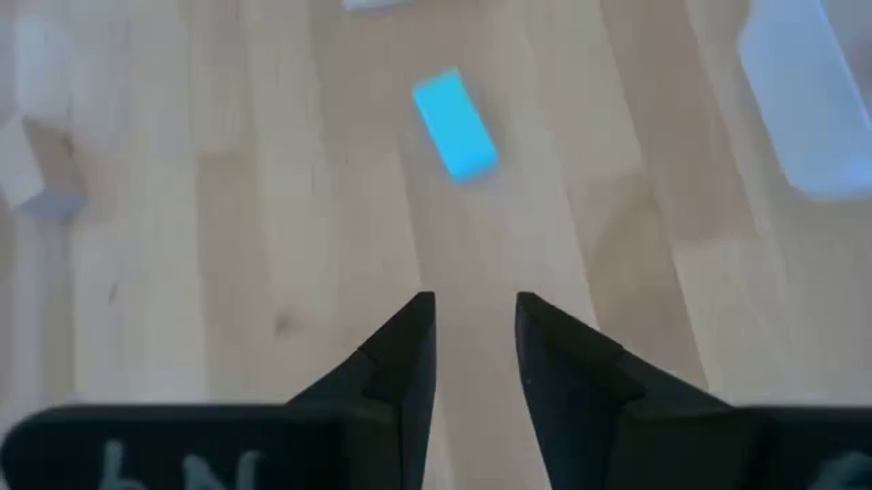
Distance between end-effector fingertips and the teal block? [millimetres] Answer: 171 mm.
